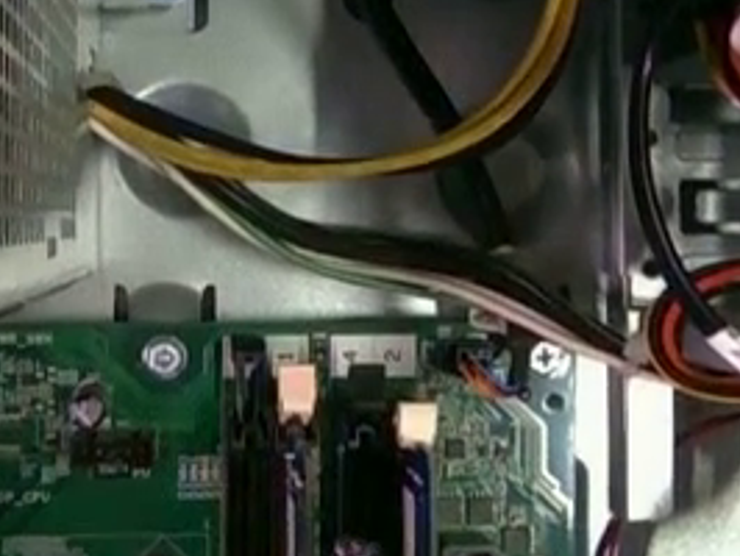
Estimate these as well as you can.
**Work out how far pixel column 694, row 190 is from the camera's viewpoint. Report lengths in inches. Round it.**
9 in

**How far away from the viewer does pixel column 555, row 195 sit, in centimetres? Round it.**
23 cm

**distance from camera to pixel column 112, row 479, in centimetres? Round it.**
21 cm

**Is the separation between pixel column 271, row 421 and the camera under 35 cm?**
yep

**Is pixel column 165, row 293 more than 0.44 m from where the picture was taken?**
nope

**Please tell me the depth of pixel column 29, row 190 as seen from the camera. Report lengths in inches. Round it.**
5 in

